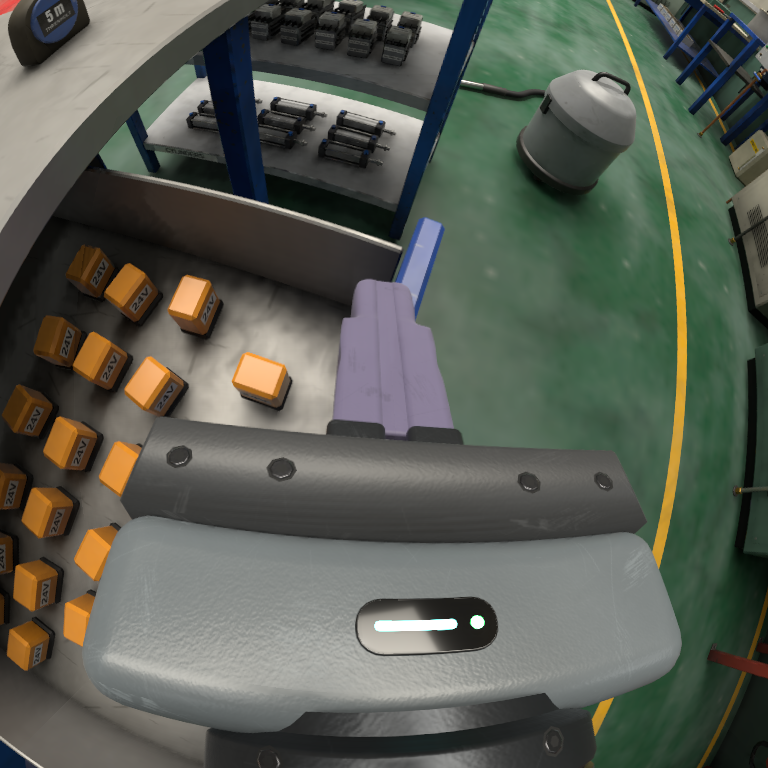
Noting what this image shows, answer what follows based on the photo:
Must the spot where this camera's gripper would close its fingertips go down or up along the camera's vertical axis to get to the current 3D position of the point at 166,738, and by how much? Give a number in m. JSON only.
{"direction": "down", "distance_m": 0.342}

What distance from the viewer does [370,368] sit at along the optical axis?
10.0cm

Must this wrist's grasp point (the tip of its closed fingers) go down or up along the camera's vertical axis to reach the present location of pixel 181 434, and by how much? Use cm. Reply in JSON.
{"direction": "down", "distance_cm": 3.6}

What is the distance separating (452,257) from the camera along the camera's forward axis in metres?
1.117

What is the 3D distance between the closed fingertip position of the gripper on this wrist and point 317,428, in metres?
0.168

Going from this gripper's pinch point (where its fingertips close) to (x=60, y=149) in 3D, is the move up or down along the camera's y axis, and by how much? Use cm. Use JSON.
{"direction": "up", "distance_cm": 11.4}

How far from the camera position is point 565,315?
113.7 centimetres

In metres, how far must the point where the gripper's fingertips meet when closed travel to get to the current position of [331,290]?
0.168

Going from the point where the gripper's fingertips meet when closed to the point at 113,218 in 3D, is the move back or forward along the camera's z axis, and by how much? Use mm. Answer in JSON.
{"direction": "forward", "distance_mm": 129}

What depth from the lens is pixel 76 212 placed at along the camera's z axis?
282 millimetres

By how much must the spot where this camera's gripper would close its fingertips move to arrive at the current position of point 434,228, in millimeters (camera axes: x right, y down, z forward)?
(31, -61, 60)

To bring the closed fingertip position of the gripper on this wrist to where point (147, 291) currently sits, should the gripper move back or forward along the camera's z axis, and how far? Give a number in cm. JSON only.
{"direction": "forward", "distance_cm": 12.4}

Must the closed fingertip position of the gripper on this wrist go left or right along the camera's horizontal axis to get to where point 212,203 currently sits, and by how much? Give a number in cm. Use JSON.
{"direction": "left", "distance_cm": 11.3}

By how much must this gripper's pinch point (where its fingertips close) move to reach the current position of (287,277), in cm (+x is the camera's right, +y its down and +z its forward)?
(-7.7, -5.9, 15.7)

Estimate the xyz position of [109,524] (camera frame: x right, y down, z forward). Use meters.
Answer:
(-0.223, 0.114, 0.253)

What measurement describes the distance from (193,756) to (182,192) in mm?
464

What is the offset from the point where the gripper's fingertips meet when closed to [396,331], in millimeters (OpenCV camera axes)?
(6, 12, -35)

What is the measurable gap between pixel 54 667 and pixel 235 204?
0.433m

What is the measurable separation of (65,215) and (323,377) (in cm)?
33.4

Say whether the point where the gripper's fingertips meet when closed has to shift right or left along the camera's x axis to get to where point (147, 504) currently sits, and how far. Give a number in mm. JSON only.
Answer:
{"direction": "left", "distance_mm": 34}
